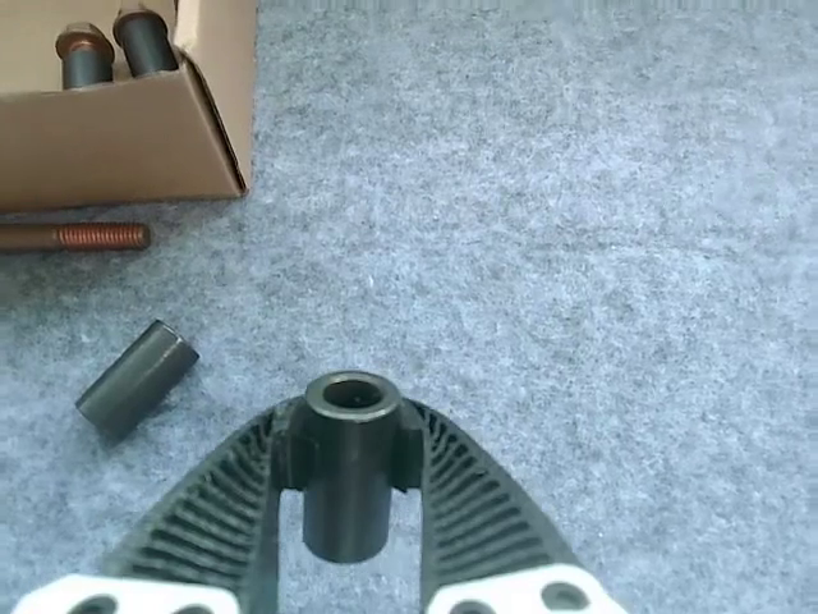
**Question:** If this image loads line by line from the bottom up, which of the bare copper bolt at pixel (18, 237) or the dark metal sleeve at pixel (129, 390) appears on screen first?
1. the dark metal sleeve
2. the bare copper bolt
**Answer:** 1

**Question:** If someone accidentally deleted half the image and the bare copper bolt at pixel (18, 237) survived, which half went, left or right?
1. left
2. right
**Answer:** 2

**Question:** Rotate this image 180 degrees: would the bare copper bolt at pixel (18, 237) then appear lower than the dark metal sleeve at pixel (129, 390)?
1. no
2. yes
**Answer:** 2

